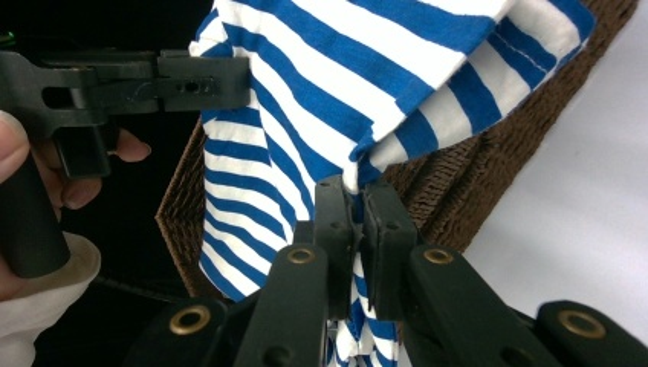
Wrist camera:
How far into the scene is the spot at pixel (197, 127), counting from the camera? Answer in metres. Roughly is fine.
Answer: 0.34 metres
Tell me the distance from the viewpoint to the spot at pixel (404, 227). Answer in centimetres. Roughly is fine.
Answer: 8 centimetres
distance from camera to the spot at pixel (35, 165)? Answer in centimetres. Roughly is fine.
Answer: 15 centimetres
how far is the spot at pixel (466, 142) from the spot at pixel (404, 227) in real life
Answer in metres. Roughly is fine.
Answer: 0.12 metres
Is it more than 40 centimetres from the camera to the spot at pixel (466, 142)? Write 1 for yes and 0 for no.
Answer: 0
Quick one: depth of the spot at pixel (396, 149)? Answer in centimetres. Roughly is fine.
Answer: 10 centimetres
